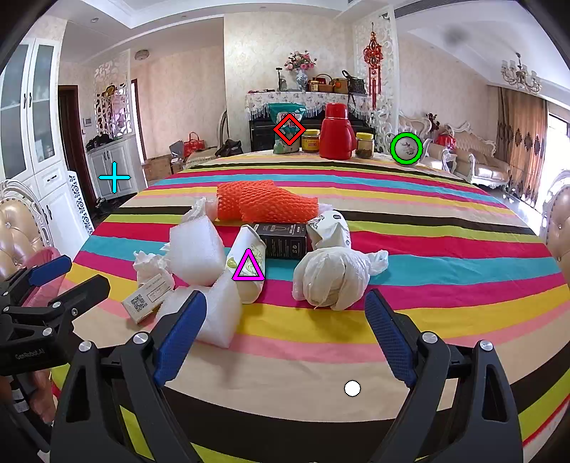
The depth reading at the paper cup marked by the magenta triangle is 0.252 m.
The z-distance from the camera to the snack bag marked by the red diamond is 0.863 m.
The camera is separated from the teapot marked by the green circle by 0.730 m.
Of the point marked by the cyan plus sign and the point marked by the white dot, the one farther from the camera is the point marked by the cyan plus sign.
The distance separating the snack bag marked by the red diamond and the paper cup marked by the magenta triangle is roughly 0.785 m.
